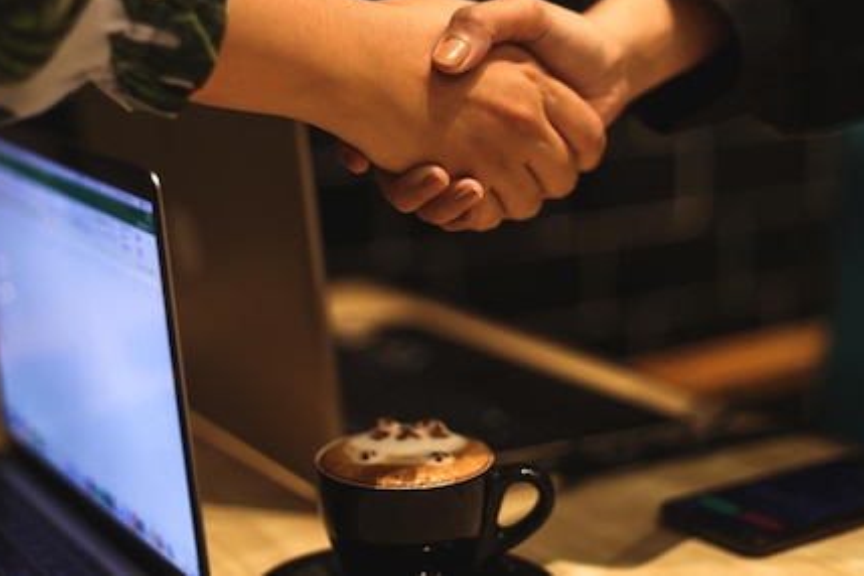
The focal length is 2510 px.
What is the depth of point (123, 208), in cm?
118.6
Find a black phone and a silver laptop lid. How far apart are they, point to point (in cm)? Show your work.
Black phone: pixel (800, 504), depth ≈ 127.5 cm
Silver laptop lid: pixel (242, 268), depth ≈ 135.3 cm
Difference across the image ≈ 31.0 cm
Depth difference = 135.3 − 127.5 = 7.8 cm
Total distance = √(difference across the image² + depth difference²) = √(31.0² + 7.8²) = 32.0 cm
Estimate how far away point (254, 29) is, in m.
1.13
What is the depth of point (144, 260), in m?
1.17
